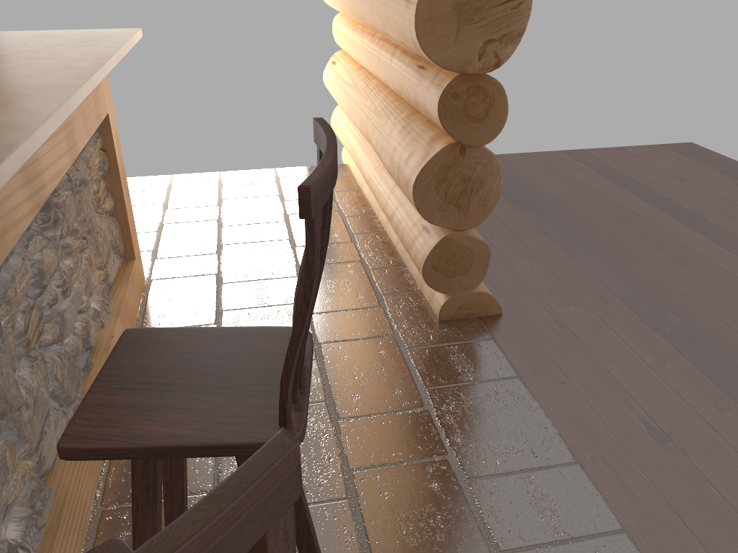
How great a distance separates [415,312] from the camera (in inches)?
125

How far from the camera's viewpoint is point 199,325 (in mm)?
3071

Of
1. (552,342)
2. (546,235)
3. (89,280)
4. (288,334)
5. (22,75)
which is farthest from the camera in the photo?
(546,235)

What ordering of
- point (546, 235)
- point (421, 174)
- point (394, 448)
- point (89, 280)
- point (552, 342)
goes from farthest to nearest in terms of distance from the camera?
point (546, 235), point (552, 342), point (421, 174), point (89, 280), point (394, 448)

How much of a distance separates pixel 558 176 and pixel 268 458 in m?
5.01

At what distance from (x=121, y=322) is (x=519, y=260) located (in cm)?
218

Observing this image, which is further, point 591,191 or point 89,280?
point 591,191

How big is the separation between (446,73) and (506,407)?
138cm

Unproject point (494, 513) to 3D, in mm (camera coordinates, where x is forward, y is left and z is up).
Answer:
(2044, -402, -759)

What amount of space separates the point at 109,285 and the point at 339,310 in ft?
3.52

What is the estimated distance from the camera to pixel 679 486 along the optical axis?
214cm

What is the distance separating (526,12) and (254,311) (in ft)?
6.00

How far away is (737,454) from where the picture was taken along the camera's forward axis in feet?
7.48

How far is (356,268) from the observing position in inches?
142

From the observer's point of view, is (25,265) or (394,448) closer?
(25,265)

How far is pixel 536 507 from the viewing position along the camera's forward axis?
2065mm

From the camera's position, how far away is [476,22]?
241cm

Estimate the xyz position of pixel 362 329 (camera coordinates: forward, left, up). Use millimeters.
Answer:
(3036, 33, -252)

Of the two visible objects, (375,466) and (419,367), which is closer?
(375,466)

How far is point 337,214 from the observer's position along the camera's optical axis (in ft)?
14.3

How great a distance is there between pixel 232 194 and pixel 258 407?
12.2ft

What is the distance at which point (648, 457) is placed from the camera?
89.2 inches

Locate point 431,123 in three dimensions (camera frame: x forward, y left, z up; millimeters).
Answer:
(3010, -294, 721)
